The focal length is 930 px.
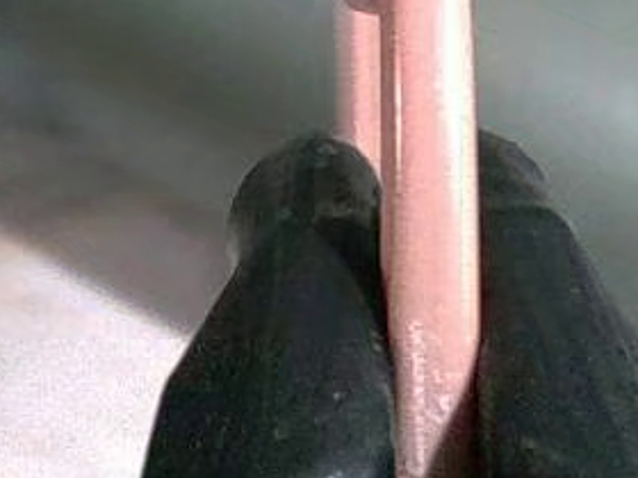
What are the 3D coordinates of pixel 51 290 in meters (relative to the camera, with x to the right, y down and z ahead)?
(-0.252, 0.046, 0.877)

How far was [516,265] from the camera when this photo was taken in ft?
0.218

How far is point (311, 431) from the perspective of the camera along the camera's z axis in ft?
0.184

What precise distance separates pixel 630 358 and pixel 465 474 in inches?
0.52

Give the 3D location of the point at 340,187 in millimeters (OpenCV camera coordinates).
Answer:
(2, -4, 75)

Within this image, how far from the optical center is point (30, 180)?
0.905 meters

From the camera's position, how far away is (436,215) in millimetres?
66

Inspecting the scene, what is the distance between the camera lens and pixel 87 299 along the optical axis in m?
0.862

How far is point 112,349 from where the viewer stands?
0.859m

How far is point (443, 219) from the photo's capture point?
66mm

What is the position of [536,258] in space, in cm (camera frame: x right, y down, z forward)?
(1.6, 0.1, 6.7)

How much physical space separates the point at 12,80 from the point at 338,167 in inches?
29.74

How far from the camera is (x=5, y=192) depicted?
89.8 cm

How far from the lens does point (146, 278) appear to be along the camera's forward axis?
2.818ft

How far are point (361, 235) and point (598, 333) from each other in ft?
0.061
